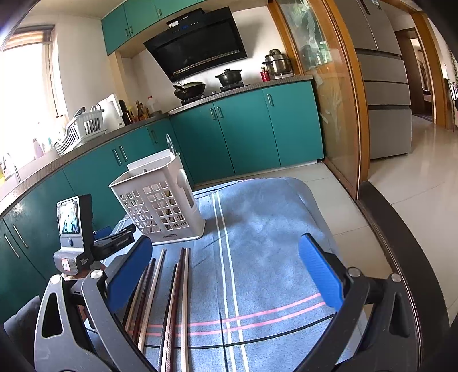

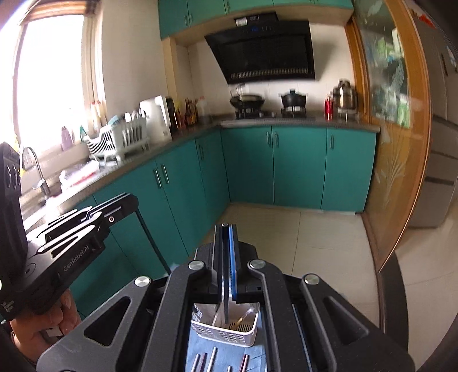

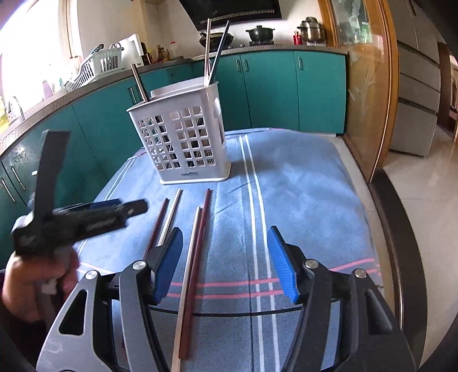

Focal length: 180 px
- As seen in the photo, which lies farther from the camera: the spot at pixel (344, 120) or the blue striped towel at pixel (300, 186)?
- It's the spot at pixel (344, 120).
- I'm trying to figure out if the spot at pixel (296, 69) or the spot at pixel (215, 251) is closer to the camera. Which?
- the spot at pixel (215, 251)
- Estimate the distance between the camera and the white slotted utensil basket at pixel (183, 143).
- Depth: 26.1 centimeters.
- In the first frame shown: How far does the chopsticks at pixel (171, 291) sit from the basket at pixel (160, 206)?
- The distance is about 14.7 centimeters.
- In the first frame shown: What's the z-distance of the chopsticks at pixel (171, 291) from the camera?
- Depth: 22.6 centimeters.
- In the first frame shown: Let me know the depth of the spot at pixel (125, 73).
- About 146.0 centimeters.
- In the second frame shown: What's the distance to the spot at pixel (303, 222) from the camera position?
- I'd estimate 131.0 centimeters.
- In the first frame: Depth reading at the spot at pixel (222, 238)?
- About 30.7 centimeters from the camera.
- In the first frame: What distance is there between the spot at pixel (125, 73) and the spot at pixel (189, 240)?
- roughly 209.8 centimeters
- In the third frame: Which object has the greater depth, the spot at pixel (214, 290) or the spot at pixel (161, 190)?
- My answer is the spot at pixel (161, 190).
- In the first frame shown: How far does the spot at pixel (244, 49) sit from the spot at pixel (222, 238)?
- approx 182.8 centimeters
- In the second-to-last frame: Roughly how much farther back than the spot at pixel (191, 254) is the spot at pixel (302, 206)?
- My estimate is 29.7 centimeters.
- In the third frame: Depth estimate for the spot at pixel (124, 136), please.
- 73.0 centimeters, roughly.
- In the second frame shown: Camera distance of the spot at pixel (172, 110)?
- Looks like 120.0 centimeters.
